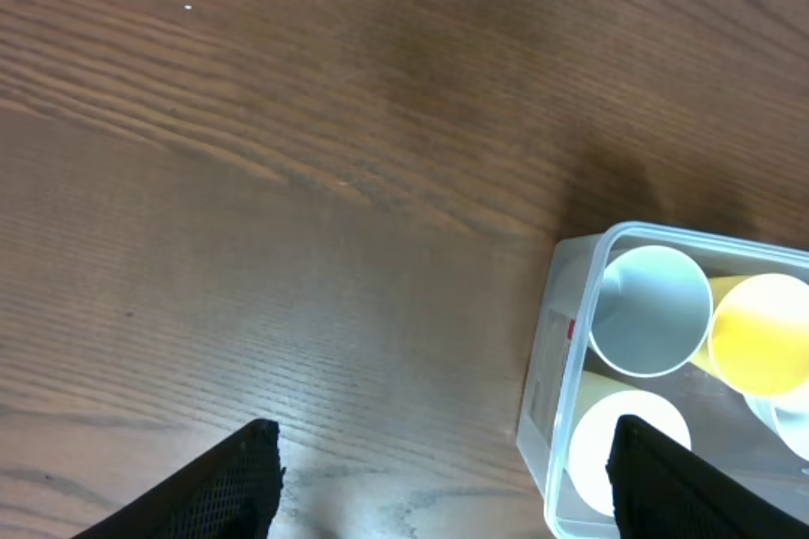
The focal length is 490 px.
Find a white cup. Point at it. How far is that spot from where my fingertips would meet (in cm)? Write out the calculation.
Where the fingertips would meet: pixel (430, 442), depth ≈ 9.5 cm
White cup: pixel (656, 306), depth ≈ 32.1 cm
Ahead = object depth − fingertip depth = 32.1 − 9.5 = 22.6 cm
Right of the fingertips ≈ 14.8 cm
Down from the fingertips ≈ -1.0 cm
Total distance = √(ahead² + right² + down²) = √(22.6² + 14.8² + (-1.0)²) = 27.0 cm
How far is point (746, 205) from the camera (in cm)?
38.0
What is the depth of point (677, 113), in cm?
36.6
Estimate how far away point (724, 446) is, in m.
0.394
